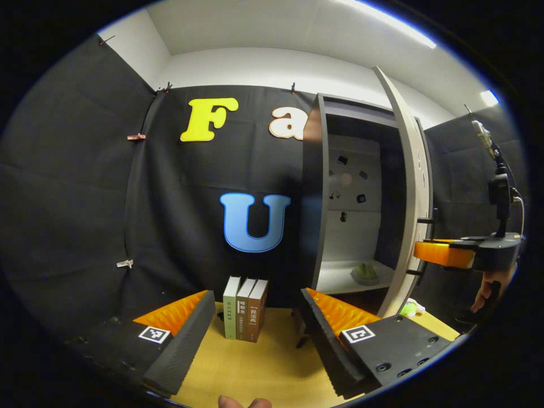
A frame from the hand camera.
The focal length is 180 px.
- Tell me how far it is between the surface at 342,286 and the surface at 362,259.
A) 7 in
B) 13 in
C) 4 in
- B
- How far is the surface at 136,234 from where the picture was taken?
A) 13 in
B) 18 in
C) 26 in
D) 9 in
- C
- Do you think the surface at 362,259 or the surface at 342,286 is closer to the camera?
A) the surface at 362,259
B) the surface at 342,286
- B
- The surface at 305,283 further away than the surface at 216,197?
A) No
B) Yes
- A
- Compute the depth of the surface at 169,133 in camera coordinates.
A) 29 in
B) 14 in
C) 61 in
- A
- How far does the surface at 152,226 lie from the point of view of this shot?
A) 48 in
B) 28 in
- B
